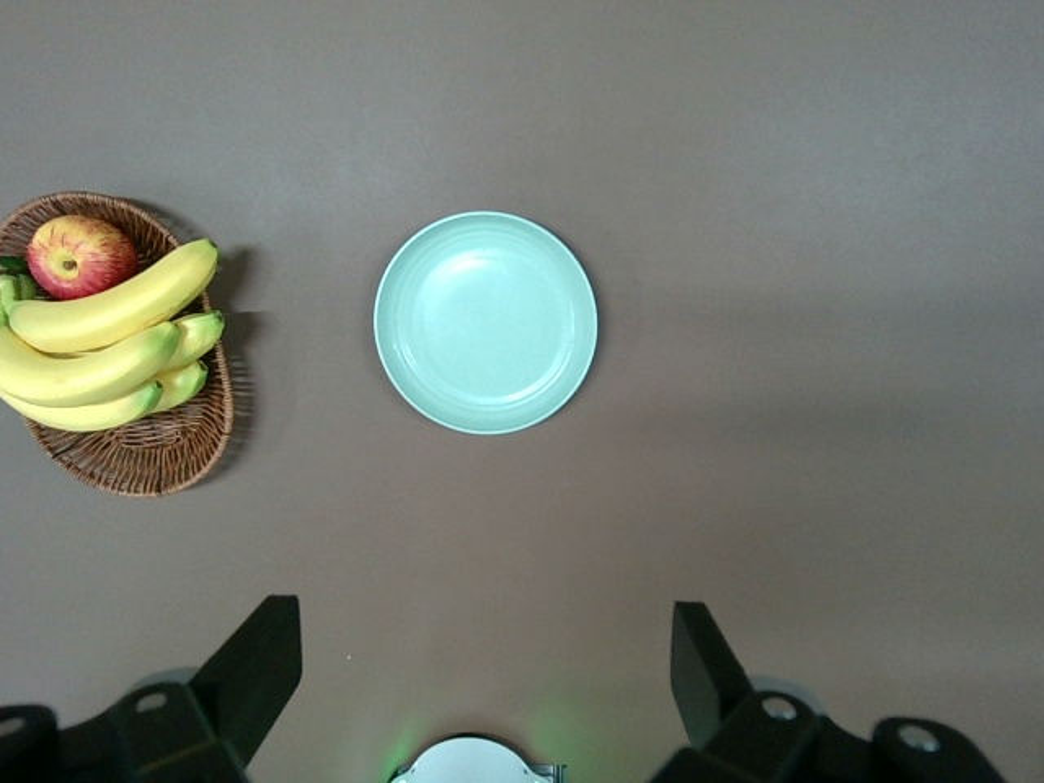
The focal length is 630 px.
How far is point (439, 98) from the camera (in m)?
0.538
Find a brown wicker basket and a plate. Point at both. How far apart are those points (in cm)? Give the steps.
Brown wicker basket: pixel (157, 455), depth ≈ 61.4 cm
Plate: pixel (483, 314), depth ≈ 57.9 cm
Offset in the image plane ≈ 34.9 cm
Depth offset = 61.4 − 57.9 = 3.5 cm
Distance = √(offset in the image plane² + depth offset²) = √(34.9² + 3.5²) = 35.1 cm
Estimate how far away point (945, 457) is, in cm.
60.9
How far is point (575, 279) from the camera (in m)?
0.557
